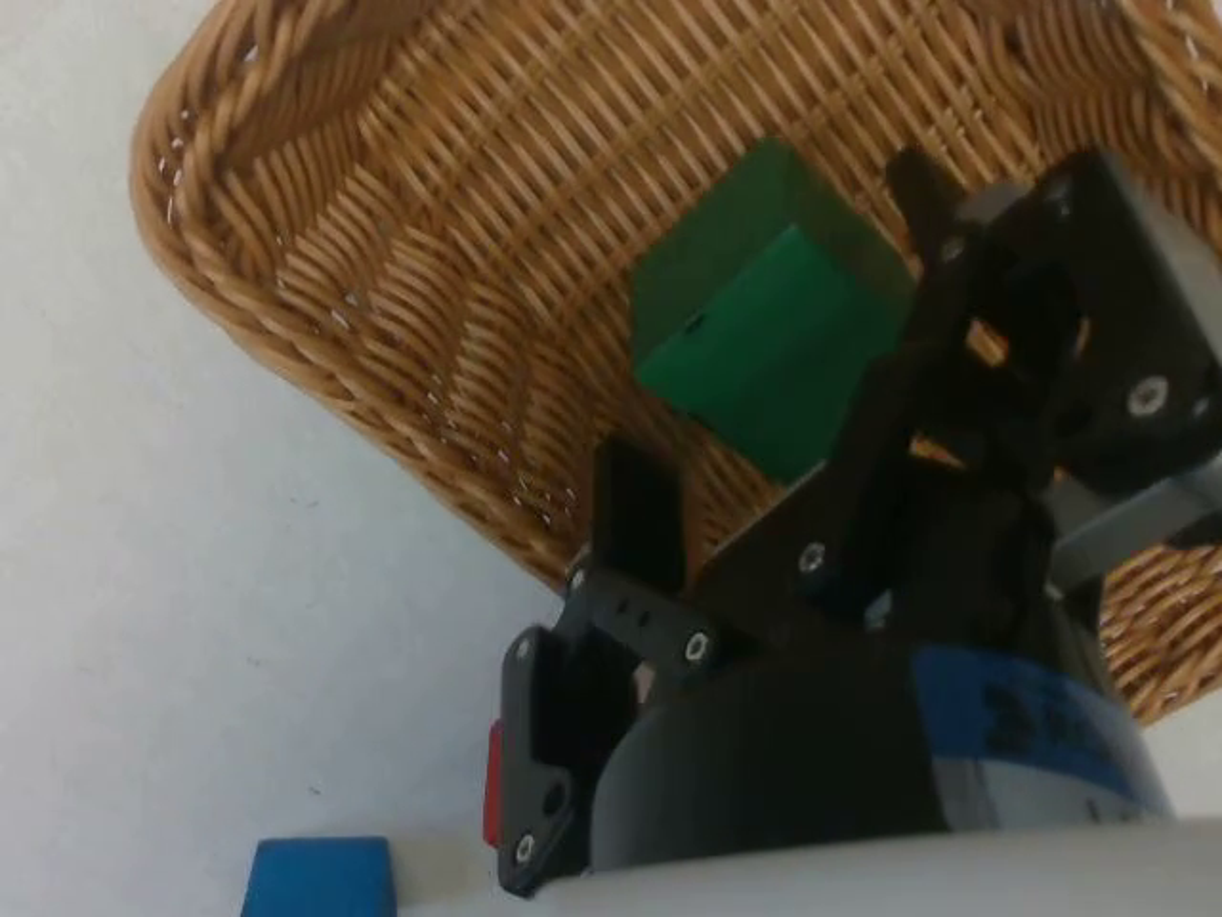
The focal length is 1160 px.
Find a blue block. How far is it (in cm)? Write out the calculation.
Pixel: (308, 877)
Edges: (251, 876), (390, 876)
Apparent span = 390 - 251 = 139 px
True span ≈ 5.2 cm
Distance = focal length · true span / apparent span = 1160 · 5.2 / 139 = 43.4 cm
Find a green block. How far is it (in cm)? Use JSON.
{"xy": [770, 297], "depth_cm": 23.6}
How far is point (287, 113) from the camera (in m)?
0.24
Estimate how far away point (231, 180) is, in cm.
23.5
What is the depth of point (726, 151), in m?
0.28
